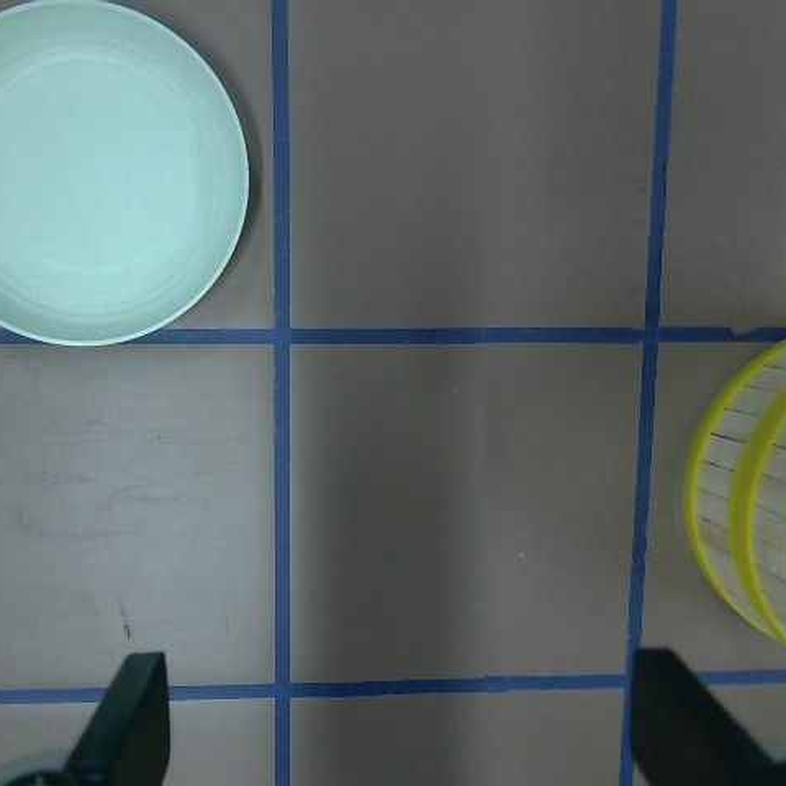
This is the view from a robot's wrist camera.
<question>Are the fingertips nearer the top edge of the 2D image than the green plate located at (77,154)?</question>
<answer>No.</answer>
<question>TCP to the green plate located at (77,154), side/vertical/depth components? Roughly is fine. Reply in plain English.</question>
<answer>17 centimetres left, 17 centimetres up and 32 centimetres forward in the hand's frame.</answer>
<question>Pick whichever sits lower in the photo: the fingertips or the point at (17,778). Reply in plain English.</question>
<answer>In the photo, the point at (17,778) appears lower than the fingertips.</answer>
